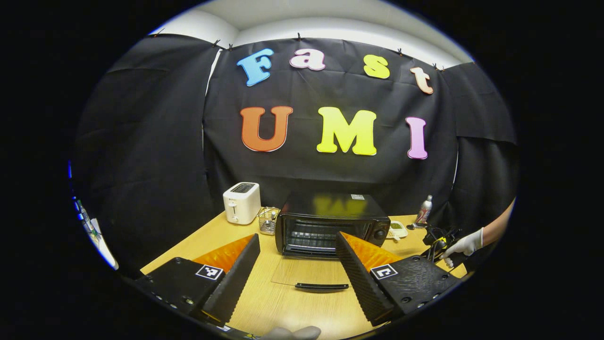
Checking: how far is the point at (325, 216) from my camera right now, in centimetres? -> Roughly 37.9 centimetres from the viewpoint.
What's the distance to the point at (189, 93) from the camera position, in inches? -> Close to 22.1 inches.
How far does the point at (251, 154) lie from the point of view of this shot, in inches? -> Looks like 30.8 inches.
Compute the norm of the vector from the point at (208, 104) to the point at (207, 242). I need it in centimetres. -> ~83.1 centimetres
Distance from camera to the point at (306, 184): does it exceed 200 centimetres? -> no
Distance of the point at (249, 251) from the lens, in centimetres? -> Roughly 10.8 centimetres.
